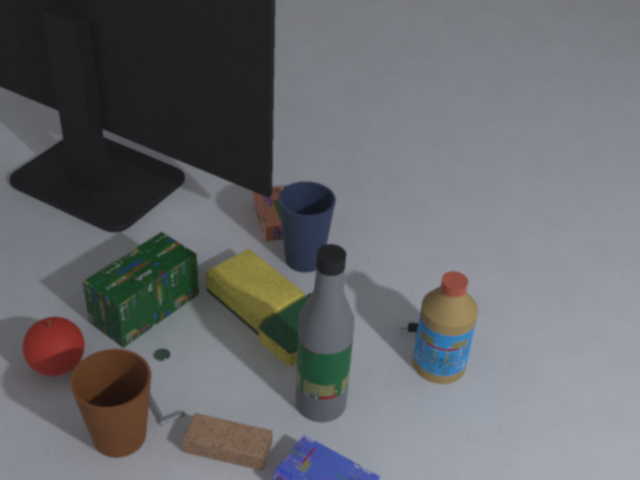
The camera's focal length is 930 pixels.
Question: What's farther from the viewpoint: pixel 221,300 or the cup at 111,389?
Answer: Pixel 221,300.

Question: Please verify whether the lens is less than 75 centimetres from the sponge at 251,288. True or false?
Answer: False.

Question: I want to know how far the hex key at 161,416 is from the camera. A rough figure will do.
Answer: 105 centimetres.

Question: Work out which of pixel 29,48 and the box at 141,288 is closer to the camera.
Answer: The box at 141,288.

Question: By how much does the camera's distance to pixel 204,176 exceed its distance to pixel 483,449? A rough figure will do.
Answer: 37 centimetres.

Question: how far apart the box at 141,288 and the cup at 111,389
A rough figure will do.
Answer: 14 centimetres.

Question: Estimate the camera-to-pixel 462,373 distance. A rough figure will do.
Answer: 112 centimetres.

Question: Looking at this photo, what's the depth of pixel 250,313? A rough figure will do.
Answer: 115 centimetres.

